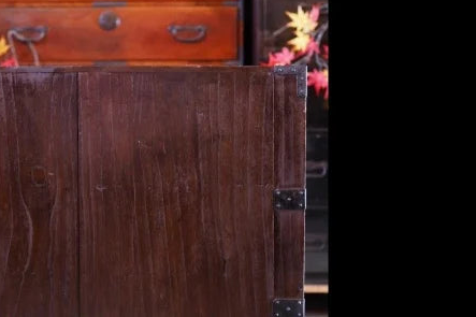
The distance from the camera to the ring-shaped drawer handle at pixel <190, 30> comes out to 3.00 metres.
The metal drawer pull at pixel <27, 40> appears at a camera distance of 2.99 metres.
The actual distance between the ring-shaped drawer handle at pixel <190, 30> and the metal drawer pull at pixel <27, 40> is close to 0.53 metres.
The point at <58, 193> lies at a distance from the point at <96, 155> of about 0.13 metres.
Relative to the camera, the point at <38, 247> sits at a depth of 2.21 metres.
The depth of the point at <186, 230> is 2.20 metres.
